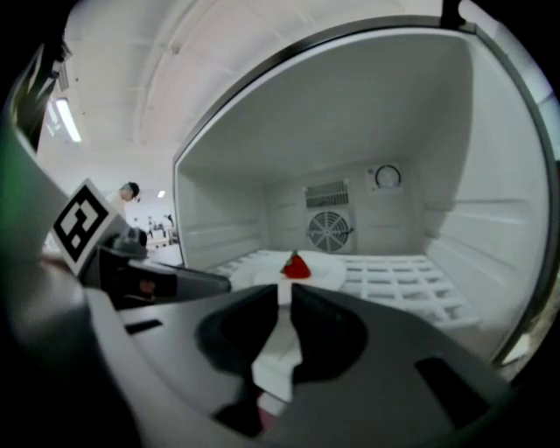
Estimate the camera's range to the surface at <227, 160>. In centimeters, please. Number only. 19.3
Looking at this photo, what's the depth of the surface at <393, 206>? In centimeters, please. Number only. 19.0
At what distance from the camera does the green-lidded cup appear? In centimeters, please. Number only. No green-lidded cup visible.
